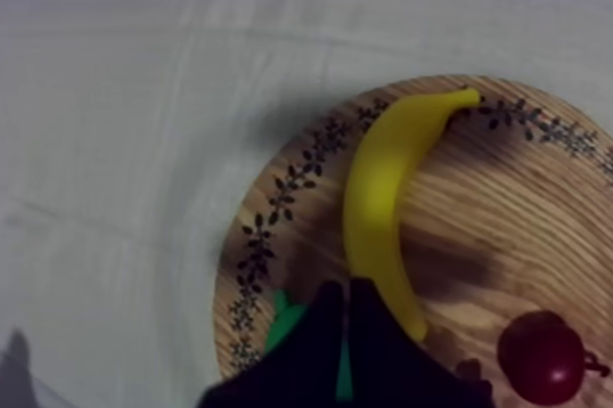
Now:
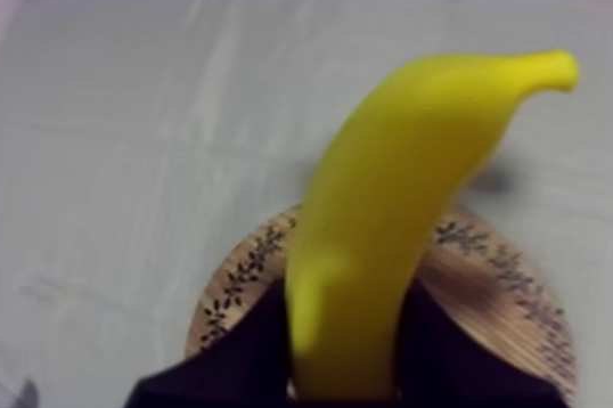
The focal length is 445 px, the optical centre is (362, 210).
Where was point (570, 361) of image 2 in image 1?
out of view
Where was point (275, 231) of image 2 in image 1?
[338, 124]
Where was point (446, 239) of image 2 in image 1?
[548, 138]
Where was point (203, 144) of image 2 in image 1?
[238, 26]
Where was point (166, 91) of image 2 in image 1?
out of view
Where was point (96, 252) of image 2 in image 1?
[96, 166]
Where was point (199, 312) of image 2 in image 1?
[236, 231]
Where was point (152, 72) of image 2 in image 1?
out of view
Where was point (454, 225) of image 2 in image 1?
[557, 121]
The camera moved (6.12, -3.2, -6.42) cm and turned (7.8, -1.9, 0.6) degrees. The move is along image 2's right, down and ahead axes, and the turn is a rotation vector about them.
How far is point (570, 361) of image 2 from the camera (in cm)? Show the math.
Match in image 1: out of view, so can't triangulate
Depth ~ 28.2 cm
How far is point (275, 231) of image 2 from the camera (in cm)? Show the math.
Match in image 1: (338, 124)
Lens distortion: small
With the camera's turn undone = (338, 124) rotated by (-7.8, 1.9, -0.6) degrees = (353, 186)
Disparity in x = 353 - 275 = 78 px
Pixels from centre = 353 - 362 = -9 px
Depth = (focal length * move right - pixels from centre * move ahead) / disparity = (445 * 6.12 - (-9) * (-6.42)) / 78 = (2723.4 - 57.78) / 78 = 2665.62 / 78 = 34.2 cm
